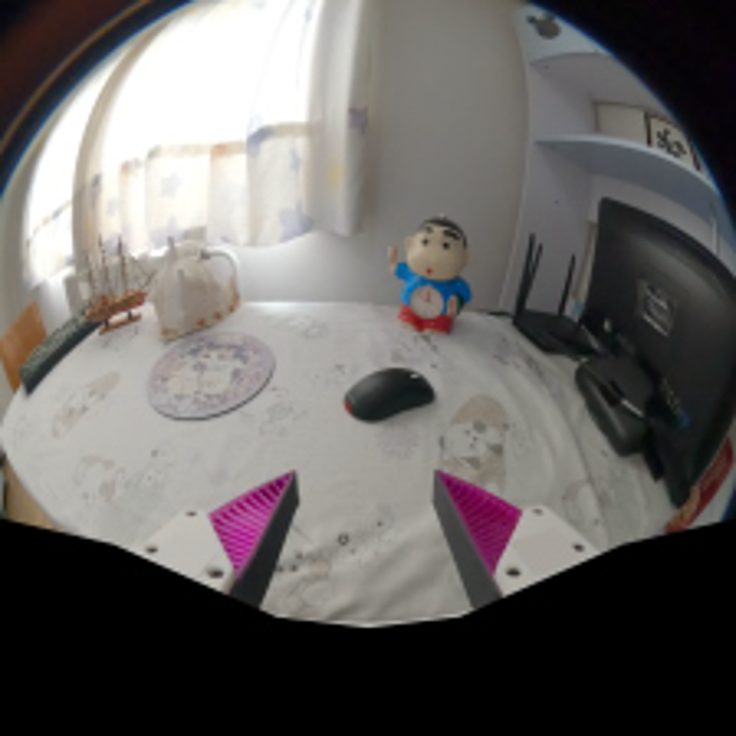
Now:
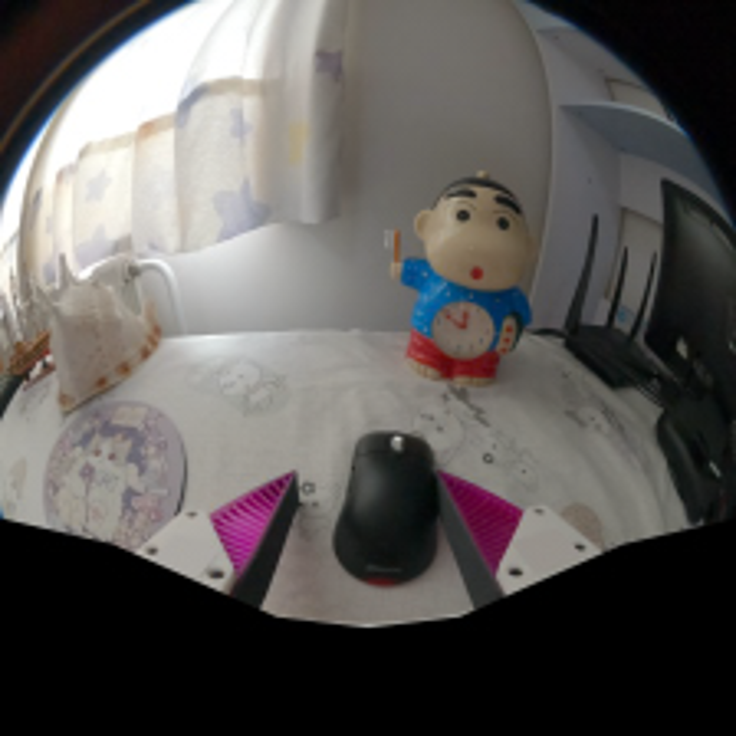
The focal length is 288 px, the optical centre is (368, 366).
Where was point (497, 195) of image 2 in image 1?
[445, 230]
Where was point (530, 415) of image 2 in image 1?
[467, 353]
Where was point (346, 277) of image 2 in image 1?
[365, 272]
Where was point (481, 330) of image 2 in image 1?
[437, 302]
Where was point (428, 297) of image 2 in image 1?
[410, 284]
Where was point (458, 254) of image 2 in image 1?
[421, 261]
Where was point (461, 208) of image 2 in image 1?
[425, 238]
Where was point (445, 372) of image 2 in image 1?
[418, 326]
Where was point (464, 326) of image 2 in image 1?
[428, 300]
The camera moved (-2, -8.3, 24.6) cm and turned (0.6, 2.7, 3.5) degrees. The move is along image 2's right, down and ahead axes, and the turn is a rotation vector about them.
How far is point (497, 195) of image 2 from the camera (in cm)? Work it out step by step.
Same point in image 1: (445, 230)
Lens distortion: too large to triangulate
Depth by eye: about 20.4 cm
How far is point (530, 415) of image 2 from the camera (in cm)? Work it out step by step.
Same point in image 1: (467, 353)
Lens distortion: too large to triangulate
Depth by eye: about 27.4 cm
